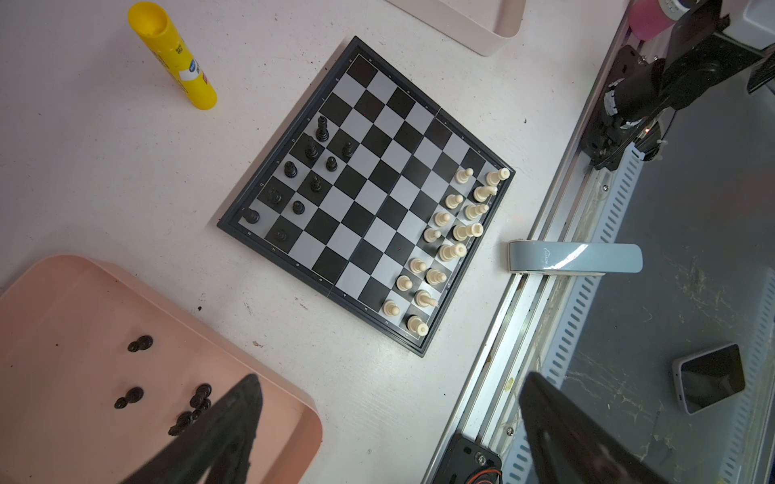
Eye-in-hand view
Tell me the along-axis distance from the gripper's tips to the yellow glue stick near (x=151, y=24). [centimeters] 18.3 centimeters
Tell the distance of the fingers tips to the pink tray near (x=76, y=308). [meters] 0.318 meters
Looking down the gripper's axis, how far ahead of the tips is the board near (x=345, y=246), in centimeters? 19.4 centimeters
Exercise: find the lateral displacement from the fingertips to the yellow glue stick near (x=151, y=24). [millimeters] 171 millimeters to the left
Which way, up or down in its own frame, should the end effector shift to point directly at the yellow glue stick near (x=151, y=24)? up
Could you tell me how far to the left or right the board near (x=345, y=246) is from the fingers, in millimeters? 44 millimeters to the left
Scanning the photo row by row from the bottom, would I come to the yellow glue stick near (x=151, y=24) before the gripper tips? no
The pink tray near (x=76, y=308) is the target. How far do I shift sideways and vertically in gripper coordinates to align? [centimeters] 27.9 centimeters to the left and 7.4 centimeters down
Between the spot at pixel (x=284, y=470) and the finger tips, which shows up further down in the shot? the spot at pixel (x=284, y=470)
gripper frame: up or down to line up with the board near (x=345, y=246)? down
